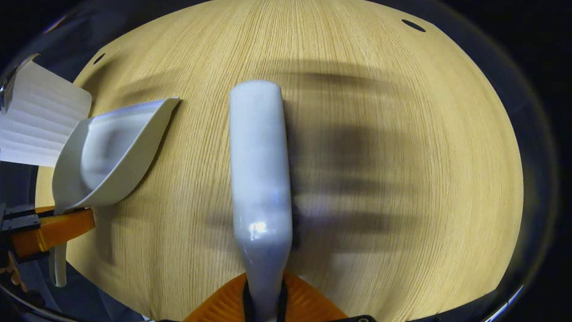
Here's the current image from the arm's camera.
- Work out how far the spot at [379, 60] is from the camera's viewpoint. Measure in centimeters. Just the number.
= 17.0
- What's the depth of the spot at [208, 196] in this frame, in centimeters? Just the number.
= 14.4
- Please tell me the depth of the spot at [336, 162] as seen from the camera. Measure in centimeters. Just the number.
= 14.7
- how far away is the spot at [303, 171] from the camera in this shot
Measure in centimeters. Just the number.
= 14.6
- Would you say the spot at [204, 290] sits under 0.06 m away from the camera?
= No.
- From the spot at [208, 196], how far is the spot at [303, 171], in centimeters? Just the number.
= 7.8
